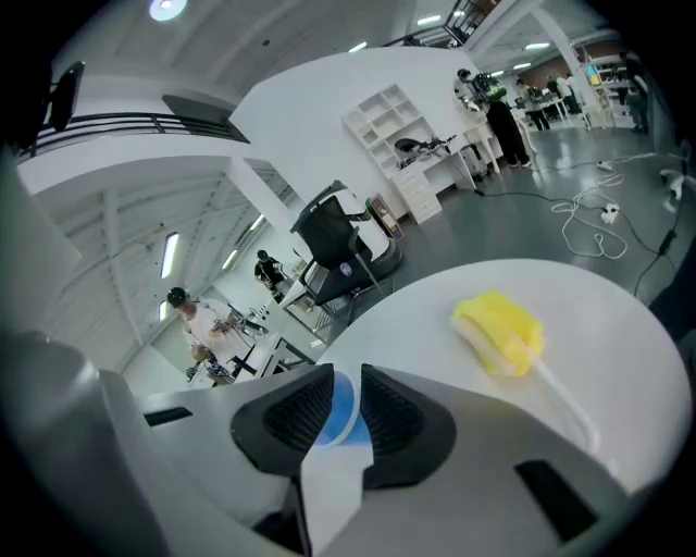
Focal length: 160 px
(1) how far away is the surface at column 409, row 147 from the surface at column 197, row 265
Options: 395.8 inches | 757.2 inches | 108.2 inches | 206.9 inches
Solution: 206.9 inches
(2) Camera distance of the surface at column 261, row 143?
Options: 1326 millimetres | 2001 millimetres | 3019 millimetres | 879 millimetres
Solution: 2001 millimetres
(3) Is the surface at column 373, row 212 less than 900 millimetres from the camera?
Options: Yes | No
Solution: No
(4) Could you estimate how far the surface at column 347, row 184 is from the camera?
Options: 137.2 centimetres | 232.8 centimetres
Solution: 232.8 centimetres
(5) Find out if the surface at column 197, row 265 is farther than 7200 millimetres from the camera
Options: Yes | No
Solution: No
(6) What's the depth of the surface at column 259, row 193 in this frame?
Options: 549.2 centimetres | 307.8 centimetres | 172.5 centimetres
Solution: 172.5 centimetres
